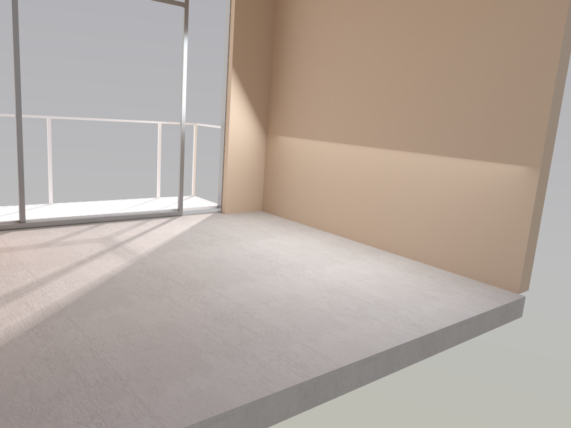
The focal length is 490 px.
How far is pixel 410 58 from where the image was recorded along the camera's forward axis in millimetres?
4642

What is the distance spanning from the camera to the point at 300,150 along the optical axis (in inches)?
234

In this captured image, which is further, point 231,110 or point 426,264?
point 231,110

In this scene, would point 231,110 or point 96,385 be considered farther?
point 231,110

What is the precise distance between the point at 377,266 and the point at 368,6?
2.60 meters

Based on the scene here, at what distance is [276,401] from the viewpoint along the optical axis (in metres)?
2.37

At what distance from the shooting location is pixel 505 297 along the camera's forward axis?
12.8 feet

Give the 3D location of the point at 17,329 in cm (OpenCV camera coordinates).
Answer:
(-152, 65, 280)

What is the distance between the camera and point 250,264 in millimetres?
4283

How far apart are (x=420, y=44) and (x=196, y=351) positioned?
343 centimetres

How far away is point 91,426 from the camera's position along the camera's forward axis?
2.01 meters

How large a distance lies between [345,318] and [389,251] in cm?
187

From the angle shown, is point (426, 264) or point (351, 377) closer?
point (351, 377)

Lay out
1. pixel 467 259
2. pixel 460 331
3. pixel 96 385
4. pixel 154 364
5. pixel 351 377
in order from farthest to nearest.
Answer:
pixel 467 259 → pixel 460 331 → pixel 351 377 → pixel 154 364 → pixel 96 385

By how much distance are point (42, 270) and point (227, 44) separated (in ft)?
11.4

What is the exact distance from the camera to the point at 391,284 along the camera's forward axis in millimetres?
4021

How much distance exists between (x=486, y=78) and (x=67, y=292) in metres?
3.62

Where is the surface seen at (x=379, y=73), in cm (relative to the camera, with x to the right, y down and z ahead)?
(94, -140, 493)

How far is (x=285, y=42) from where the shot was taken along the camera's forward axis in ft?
19.7

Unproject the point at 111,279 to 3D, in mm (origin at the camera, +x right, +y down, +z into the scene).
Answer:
(-1294, 488, 3685)

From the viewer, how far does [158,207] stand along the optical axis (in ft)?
19.8

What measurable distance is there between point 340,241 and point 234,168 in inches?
69.3

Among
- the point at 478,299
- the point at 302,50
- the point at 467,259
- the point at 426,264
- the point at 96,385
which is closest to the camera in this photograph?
the point at 96,385
